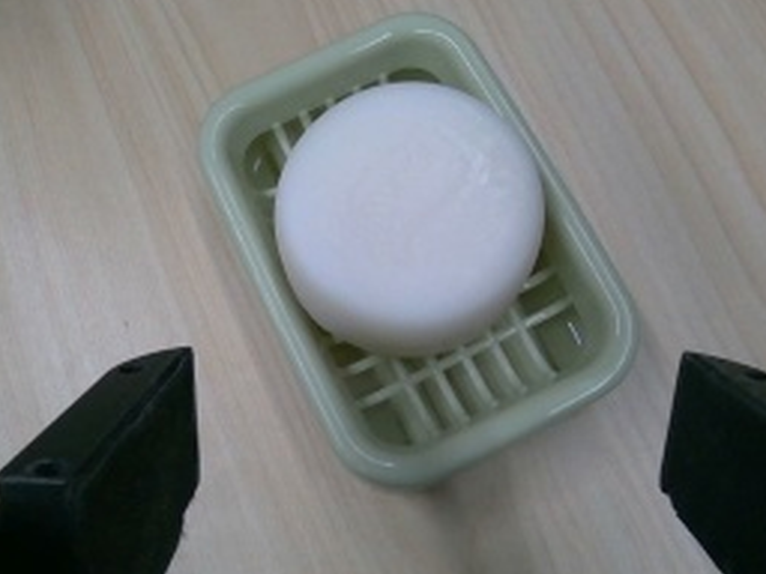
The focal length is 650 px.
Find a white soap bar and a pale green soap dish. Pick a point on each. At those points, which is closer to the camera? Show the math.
White soap bar: pixel (408, 195), depth ≈ 15.1 cm
Pale green soap dish: pixel (417, 414), depth ≈ 17.6 cm
Comparison: 15.1 < 17.6
Closer: white soap bar
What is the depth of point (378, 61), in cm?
18.8
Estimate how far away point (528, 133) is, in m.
0.177
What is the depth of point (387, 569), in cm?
18.5
